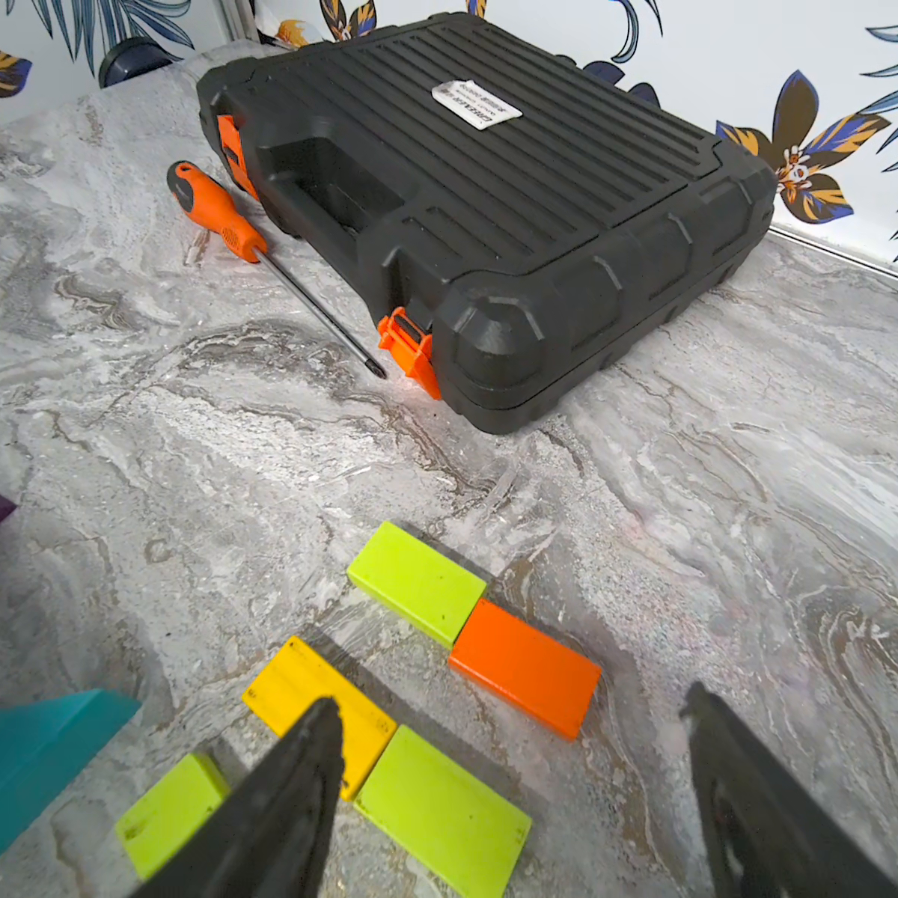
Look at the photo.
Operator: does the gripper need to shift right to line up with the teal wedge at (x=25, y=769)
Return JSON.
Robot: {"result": false}
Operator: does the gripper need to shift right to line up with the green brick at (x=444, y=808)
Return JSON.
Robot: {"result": false}
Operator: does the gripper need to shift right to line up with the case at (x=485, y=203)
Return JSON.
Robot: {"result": false}
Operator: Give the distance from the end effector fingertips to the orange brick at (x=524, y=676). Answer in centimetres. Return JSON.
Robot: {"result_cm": 12.5}
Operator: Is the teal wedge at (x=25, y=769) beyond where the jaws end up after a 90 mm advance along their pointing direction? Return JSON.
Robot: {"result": false}
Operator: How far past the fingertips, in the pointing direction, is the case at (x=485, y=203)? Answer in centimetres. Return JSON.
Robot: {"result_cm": 27.0}
